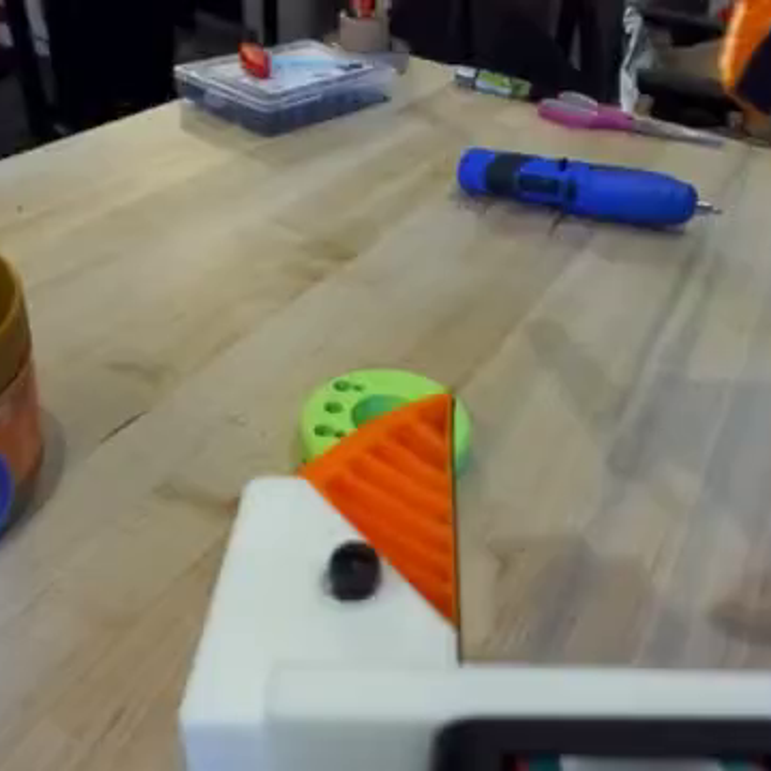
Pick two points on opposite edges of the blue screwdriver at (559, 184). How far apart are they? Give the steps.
Real size ≈ 24.6 cm
Edges: (457, 169), (715, 209)
Apparent size = √((715 - 457)² + (209 - 169)²) = 261 px
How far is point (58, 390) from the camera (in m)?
0.426
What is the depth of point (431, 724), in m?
0.120
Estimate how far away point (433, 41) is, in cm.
173.4
